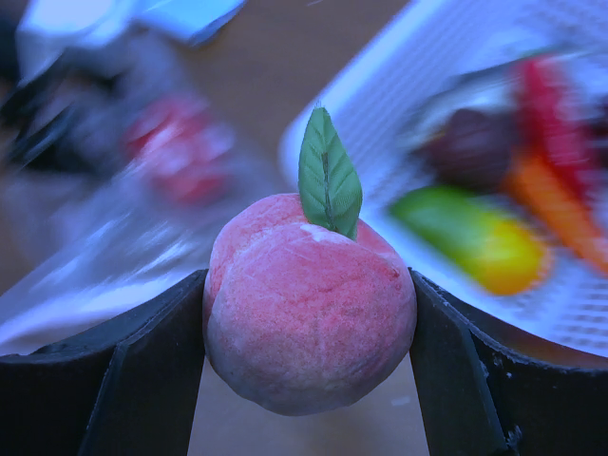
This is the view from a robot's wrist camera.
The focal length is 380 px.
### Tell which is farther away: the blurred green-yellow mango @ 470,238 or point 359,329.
the blurred green-yellow mango @ 470,238

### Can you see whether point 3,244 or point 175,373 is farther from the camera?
point 3,244

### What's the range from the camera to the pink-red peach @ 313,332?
3.9 in

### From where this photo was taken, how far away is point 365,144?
11.6 in

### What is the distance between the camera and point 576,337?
10.4 in

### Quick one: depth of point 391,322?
4.2 in

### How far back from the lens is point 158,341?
3.6 in

